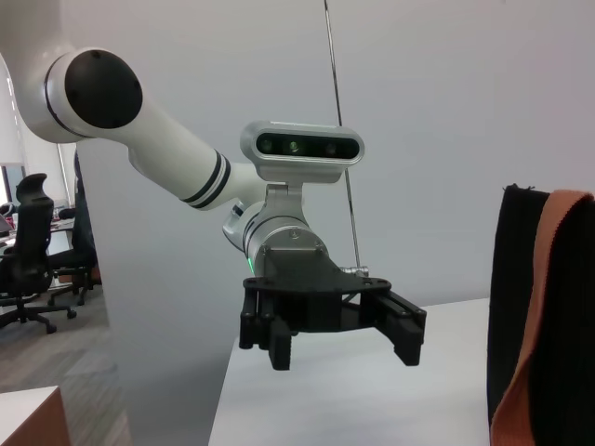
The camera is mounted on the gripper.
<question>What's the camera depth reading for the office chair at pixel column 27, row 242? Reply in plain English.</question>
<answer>It's 386.2 centimeters away.</answer>
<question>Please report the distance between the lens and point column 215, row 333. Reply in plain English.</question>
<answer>86.6 centimeters or so.</answer>
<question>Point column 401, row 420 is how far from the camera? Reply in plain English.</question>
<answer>49.1 centimeters.</answer>
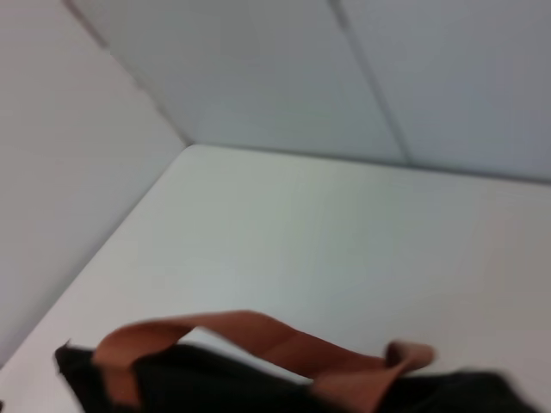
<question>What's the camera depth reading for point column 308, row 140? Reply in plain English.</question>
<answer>It's 59.0 centimeters away.</answer>
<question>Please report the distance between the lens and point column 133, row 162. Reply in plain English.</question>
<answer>76.6 centimeters or so.</answer>
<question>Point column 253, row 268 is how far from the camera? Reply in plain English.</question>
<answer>55.5 centimeters.</answer>
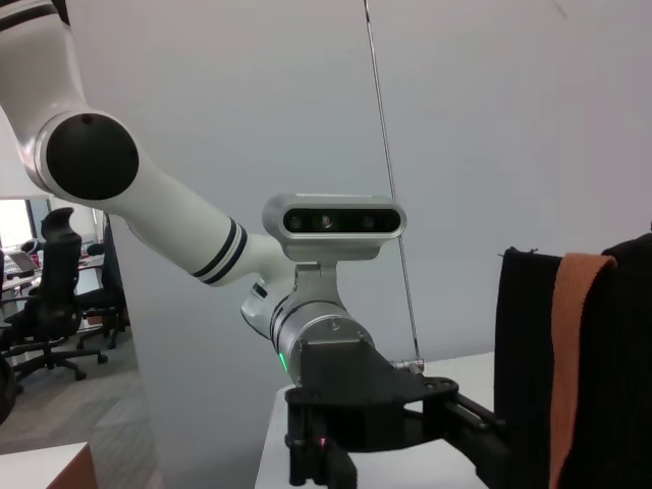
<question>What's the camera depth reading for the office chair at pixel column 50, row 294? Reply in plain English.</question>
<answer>It's 391.4 centimeters away.</answer>
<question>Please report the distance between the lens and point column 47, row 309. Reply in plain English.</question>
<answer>391.8 centimeters or so.</answer>
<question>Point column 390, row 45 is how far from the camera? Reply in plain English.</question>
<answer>79.8 centimeters.</answer>
